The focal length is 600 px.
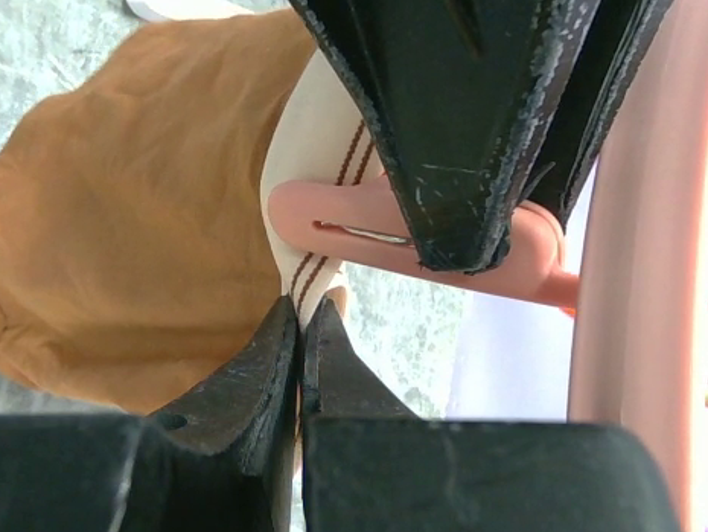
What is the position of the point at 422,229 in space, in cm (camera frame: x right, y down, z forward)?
(1.1, -0.6, 9.5)

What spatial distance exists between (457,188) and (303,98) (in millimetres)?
59

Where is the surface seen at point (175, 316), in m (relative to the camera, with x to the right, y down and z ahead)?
(-0.058, 0.016, 0.191)

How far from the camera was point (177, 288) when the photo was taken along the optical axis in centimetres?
19.0

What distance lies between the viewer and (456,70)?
0.076 m

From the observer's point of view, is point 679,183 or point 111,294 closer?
point 679,183

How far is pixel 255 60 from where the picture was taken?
0.168 m

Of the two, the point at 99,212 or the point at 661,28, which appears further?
the point at 99,212

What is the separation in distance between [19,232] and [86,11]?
24.6cm

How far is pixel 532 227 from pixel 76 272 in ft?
0.574

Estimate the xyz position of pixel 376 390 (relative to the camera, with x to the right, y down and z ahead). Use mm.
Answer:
(3, 18, 89)

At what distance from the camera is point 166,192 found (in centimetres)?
18.5

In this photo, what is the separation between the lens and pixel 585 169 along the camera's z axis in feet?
0.296

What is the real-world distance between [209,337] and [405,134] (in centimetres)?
12.1

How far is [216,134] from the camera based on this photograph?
0.171 meters

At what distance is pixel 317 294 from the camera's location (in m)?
0.131

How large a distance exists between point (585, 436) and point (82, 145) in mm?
218

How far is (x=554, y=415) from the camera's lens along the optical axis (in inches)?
21.47

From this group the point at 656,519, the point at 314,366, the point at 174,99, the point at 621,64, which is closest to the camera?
the point at 656,519

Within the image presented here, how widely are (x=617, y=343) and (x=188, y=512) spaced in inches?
2.39

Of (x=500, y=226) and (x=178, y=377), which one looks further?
(x=178, y=377)

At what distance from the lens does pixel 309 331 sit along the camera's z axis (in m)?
0.121

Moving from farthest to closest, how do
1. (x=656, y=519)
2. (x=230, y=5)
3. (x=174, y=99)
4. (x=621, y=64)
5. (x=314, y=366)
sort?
(x=230, y=5) → (x=174, y=99) → (x=314, y=366) → (x=621, y=64) → (x=656, y=519)
